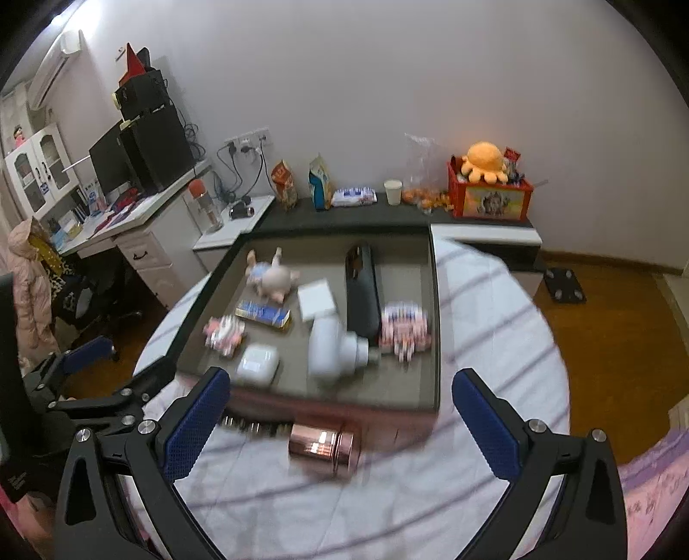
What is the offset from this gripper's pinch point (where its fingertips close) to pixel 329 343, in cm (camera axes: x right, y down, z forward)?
(-0.9, 0.6, 10.1)

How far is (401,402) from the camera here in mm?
229

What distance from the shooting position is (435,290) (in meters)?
0.251

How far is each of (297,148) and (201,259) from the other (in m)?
0.673

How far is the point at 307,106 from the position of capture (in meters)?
0.897

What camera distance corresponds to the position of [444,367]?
0.246 m

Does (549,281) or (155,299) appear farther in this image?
(155,299)

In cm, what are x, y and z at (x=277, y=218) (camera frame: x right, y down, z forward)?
(-27.4, -34.5, 113.6)

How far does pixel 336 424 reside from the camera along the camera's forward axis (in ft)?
0.665

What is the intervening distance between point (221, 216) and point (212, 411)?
1.294 metres

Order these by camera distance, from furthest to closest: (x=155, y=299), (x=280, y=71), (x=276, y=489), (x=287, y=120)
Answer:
(x=155, y=299)
(x=287, y=120)
(x=280, y=71)
(x=276, y=489)

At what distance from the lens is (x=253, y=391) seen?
209mm

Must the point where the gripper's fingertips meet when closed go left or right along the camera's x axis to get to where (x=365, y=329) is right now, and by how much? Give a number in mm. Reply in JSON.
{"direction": "right", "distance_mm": 25}

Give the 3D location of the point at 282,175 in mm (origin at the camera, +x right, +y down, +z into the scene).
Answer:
(-251, -526, 1073)

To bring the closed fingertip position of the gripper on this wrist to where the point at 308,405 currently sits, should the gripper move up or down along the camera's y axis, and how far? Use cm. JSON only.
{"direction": "down", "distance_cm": 5.3}

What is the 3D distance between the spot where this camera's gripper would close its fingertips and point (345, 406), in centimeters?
7.7

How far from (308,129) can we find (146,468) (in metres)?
1.203

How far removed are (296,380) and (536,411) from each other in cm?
24.9

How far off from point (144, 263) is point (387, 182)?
3.714ft

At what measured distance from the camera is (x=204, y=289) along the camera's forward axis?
31.2 cm

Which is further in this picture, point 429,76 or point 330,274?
point 429,76

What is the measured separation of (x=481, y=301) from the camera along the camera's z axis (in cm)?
28.6

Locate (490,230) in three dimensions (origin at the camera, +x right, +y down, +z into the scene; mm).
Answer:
(565, -242, 856)

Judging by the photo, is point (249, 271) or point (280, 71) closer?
point (249, 271)

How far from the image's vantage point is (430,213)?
3.196 ft

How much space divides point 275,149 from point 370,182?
0.465m

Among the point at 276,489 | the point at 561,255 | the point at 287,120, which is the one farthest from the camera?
the point at 561,255
